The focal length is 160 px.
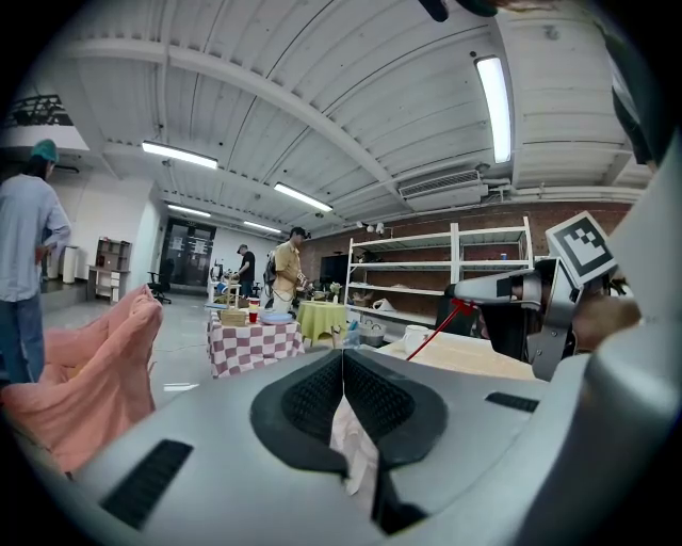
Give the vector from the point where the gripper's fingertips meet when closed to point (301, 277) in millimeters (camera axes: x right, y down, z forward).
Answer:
(-481, 12, 1792)

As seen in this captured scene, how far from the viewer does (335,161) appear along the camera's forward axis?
227.0cm

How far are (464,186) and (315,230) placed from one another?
14.741 ft

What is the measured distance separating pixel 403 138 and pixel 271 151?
6.382ft

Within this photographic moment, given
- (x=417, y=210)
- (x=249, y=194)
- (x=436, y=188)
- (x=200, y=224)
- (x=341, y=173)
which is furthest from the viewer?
(x=200, y=224)

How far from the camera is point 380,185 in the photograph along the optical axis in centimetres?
243.9

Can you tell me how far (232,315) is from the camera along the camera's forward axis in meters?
0.91

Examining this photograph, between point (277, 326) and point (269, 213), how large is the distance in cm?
435.4

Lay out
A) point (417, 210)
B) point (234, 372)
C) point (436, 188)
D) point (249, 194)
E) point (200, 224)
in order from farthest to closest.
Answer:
1. point (200, 224)
2. point (249, 194)
3. point (417, 210)
4. point (436, 188)
5. point (234, 372)

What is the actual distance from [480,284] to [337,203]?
11.999 feet

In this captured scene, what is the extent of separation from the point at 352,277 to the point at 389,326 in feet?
4.40

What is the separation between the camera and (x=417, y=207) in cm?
274.3

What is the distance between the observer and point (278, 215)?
4604 millimetres

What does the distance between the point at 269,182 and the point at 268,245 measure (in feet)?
10.24

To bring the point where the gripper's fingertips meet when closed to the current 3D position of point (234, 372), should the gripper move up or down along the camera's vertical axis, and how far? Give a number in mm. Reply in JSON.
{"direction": "down", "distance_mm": 615}

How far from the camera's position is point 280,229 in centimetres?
509.5

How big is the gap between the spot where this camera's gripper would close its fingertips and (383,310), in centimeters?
276.5

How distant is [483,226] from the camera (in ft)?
6.98

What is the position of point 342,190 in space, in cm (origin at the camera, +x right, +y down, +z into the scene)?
(4.5, -168.4, 308.5)

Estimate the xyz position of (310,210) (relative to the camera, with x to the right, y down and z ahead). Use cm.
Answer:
(-75.3, -156.8, 388.9)

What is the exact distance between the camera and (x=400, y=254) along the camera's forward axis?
321.0 cm

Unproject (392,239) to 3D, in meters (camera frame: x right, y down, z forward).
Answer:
(0.924, -0.584, 2.735)

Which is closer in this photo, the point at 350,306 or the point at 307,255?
the point at 350,306

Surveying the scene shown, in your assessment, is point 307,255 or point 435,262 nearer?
point 435,262

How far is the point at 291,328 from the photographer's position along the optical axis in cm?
114.9

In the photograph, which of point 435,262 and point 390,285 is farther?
point 390,285

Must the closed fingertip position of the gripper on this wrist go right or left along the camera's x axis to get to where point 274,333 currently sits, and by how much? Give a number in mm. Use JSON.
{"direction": "left", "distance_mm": 477}
